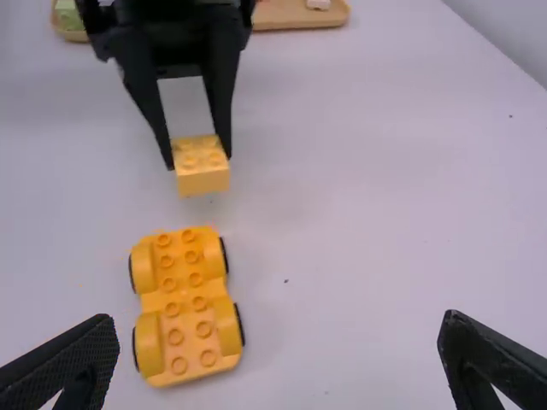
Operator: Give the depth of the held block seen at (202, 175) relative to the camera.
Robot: About 0.20 metres from the camera.
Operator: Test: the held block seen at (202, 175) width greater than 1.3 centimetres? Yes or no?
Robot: Yes
